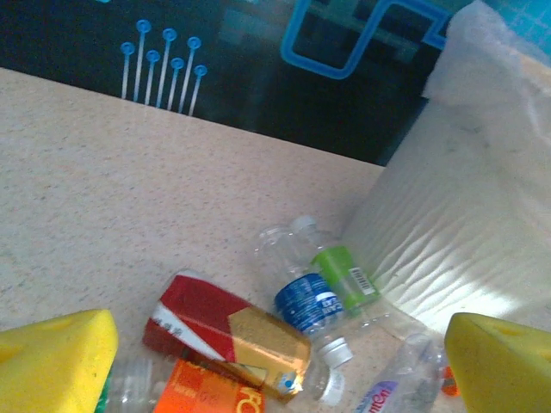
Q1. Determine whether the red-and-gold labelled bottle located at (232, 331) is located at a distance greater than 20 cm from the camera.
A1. yes

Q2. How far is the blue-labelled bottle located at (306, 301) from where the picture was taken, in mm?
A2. It's roughly 336 mm from the lens.

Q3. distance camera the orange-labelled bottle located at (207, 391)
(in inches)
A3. 9.7 in, roughly.

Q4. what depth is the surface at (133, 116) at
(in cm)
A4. I'd estimate 52.9 cm.

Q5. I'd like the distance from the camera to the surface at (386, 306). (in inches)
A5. 15.0 in.

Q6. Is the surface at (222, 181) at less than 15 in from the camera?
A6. no

